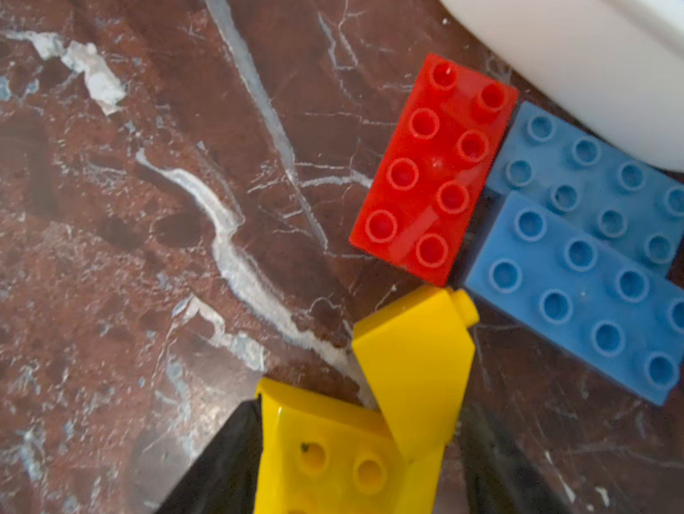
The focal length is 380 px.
Would swinging the camera left bring the white tub at 588,41 closer to the middle of the image? Answer in JSON.
Answer:
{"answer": "no"}
Is a left pan the correct fix for the white tub at 588,41 being off-centre? Answer in JSON.
Answer:
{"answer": "no"}
